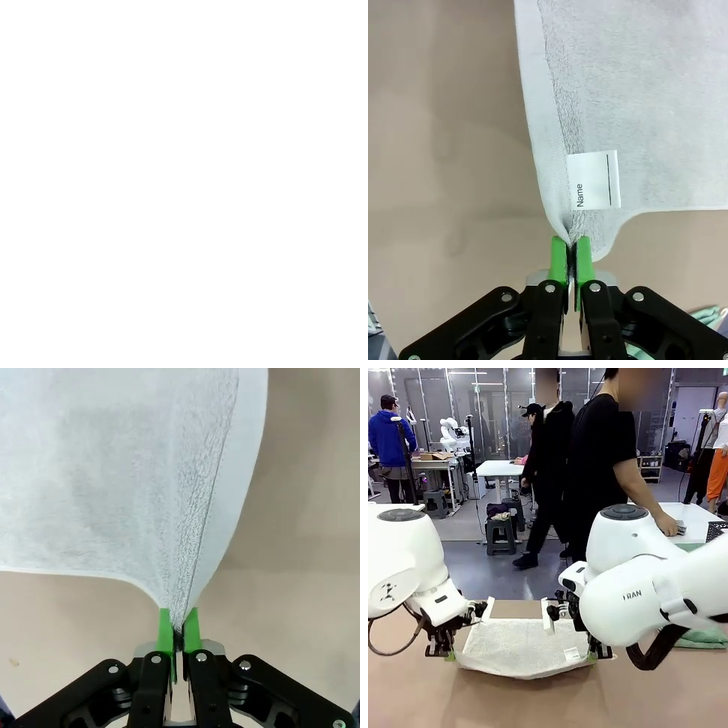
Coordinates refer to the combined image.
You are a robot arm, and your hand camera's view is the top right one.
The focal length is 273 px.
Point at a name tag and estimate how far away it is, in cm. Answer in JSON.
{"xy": [593, 178], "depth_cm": 13.2}
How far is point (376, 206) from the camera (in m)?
0.218
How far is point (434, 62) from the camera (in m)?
0.185
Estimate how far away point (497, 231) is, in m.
0.253
